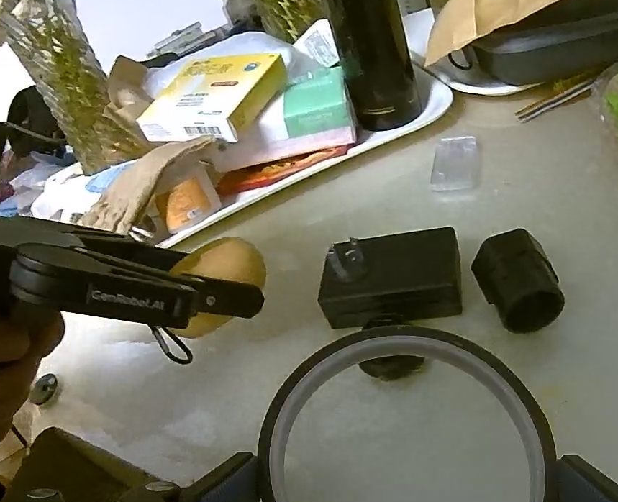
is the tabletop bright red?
no, it's a pale, off-white colour.
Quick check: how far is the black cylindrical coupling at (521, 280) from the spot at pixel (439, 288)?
About 2.0 inches apart.
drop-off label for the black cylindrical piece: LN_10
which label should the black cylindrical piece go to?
LN_10
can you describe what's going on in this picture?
a black gripper on the left is holding a roundish tan object over a pale tabletop, with a black box-shaped plug and a black cylindrical piece nearby. behind them is a white tray loaded with boxes, packets and a dark bottle, next to a patterned glass vase with stems in it. a big ring-shaped part shows at the bottom of the view.
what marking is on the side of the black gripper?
it has light lettering that reads genrobot.ai.
